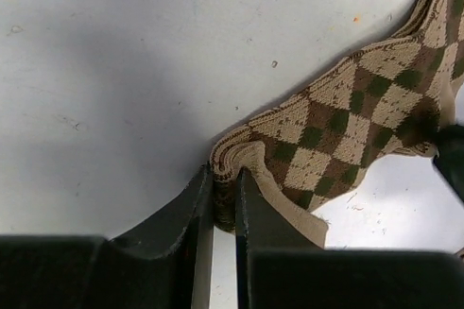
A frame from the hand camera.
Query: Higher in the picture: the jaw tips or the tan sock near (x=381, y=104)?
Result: the tan sock near (x=381, y=104)
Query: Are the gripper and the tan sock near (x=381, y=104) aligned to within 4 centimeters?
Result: no
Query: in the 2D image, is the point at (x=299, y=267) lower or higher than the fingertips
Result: lower
